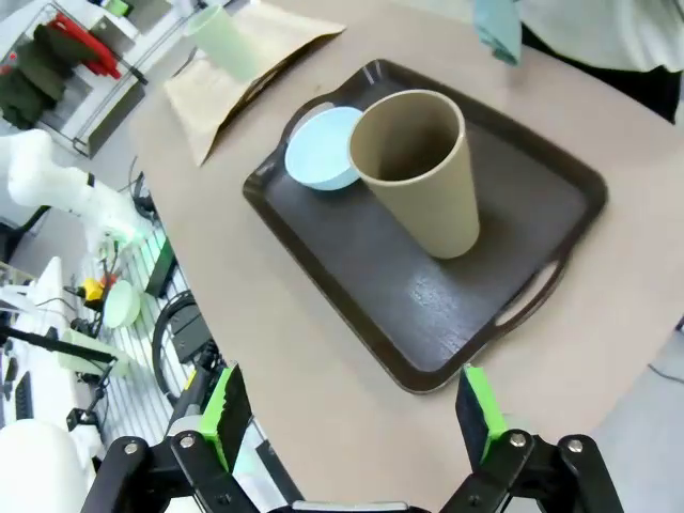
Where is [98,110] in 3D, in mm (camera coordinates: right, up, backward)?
(-2637, 1645, -3300)

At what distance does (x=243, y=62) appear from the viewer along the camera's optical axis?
2.096ft

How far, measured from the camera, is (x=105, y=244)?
2.859 ft

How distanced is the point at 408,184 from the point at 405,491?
27.4 centimetres

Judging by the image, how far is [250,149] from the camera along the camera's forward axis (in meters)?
0.592

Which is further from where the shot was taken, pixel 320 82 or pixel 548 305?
pixel 320 82

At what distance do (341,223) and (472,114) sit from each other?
20.8cm

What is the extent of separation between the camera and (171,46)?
3.271 m

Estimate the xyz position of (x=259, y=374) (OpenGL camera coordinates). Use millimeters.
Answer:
(-103, -128, -435)

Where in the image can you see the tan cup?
(417, 172)

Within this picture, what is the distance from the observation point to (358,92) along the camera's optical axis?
52.8 cm

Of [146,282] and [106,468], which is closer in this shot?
[106,468]

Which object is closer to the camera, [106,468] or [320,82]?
[106,468]

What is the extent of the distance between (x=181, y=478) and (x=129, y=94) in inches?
172.12

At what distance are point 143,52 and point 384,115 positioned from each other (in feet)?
13.482

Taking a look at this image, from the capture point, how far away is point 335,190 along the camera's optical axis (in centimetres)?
47.9

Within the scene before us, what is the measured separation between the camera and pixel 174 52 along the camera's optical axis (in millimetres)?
3236

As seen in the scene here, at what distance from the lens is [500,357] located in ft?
1.075
